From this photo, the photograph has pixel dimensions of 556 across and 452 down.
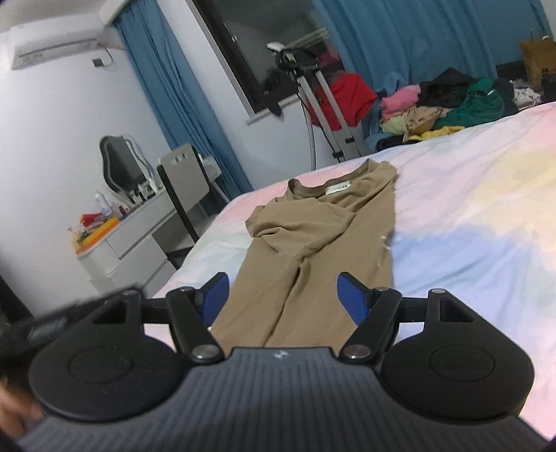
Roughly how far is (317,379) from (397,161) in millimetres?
566

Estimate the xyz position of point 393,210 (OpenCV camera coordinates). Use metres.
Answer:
(0.175, -0.010, 0.379)

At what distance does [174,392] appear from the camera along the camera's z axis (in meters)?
0.04

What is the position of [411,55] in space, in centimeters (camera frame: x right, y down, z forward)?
(79.3, -98.4, 120.3)

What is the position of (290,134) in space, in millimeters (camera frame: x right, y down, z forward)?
(62, -610, 1859)

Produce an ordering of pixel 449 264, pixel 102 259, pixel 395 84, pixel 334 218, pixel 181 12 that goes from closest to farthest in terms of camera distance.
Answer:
1. pixel 449 264
2. pixel 334 218
3. pixel 102 259
4. pixel 395 84
5. pixel 181 12

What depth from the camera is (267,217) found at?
522 mm

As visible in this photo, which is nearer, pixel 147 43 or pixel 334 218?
pixel 334 218

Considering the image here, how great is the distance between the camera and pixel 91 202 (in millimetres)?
1355

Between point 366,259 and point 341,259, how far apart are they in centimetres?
4.1

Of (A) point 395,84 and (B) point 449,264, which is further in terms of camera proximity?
(A) point 395,84

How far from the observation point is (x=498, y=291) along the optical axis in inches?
7.40

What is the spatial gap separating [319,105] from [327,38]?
87.9 centimetres

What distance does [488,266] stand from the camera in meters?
0.22

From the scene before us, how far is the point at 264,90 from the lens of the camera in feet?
6.14

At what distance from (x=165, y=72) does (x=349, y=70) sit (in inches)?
61.00

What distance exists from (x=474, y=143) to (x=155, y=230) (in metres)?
1.44

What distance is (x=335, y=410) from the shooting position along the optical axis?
0.04 metres

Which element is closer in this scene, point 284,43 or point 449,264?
point 449,264

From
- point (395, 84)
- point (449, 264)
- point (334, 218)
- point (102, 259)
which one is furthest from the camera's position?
point (395, 84)

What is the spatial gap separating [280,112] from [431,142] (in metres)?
1.44

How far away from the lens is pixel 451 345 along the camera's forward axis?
0.05m

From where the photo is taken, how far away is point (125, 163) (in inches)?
67.42
